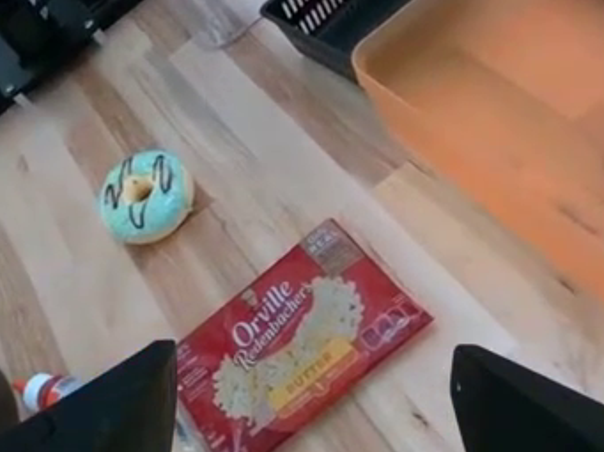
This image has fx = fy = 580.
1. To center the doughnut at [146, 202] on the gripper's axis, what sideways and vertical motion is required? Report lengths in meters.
Left by 0.103 meters and down by 0.056 meters.
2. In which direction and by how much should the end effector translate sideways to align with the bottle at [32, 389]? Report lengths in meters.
Left by 0.178 meters.
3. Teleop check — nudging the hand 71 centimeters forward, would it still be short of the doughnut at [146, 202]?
Nope.
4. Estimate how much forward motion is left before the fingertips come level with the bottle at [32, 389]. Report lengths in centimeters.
26.4 centimeters.
